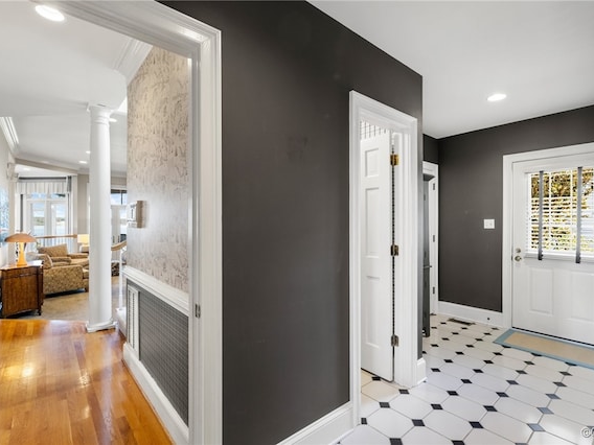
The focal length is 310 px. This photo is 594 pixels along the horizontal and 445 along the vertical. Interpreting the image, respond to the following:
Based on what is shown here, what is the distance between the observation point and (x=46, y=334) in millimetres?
3887

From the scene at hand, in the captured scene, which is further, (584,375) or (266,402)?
(584,375)

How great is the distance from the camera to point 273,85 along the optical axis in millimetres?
1669

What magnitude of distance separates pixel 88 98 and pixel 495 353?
16.9 feet

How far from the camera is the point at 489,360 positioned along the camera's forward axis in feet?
9.78

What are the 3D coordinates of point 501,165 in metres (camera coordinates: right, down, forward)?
(2.64, -0.73, 3.92)

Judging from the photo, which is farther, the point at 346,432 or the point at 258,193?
the point at 346,432

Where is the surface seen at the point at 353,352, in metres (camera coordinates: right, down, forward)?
(0.38, 0.86, 2.07)

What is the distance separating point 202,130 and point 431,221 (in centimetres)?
397

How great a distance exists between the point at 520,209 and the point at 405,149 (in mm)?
2305

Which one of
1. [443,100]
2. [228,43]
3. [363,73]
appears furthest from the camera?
[443,100]

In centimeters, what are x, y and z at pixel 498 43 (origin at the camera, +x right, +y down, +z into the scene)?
(143, -127, 216)

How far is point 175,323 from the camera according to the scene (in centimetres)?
199

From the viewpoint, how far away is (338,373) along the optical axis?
2.01 m

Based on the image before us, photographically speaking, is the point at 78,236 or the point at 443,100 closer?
the point at 443,100

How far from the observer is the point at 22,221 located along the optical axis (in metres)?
9.43

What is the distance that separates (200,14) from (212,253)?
108 centimetres

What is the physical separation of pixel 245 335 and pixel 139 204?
1.72 m

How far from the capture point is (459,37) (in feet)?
6.90

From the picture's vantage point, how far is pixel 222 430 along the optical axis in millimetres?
1485

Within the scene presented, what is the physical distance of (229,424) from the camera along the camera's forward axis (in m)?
1.52

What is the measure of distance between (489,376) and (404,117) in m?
2.35

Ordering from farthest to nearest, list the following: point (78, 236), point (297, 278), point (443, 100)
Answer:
1. point (78, 236)
2. point (443, 100)
3. point (297, 278)
